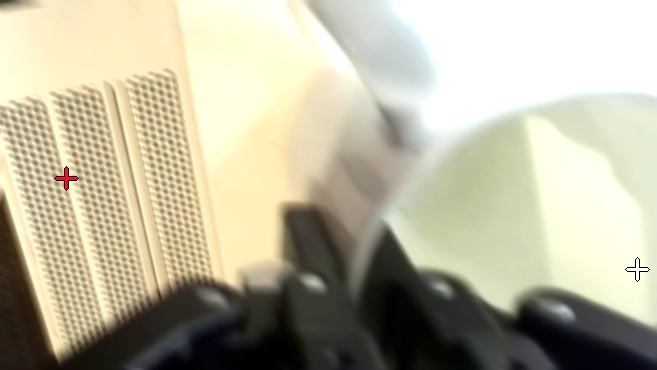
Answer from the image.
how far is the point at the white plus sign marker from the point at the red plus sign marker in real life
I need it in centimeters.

30.8

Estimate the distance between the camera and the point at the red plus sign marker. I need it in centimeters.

39.8

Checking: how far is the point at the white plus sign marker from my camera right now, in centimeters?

19.5

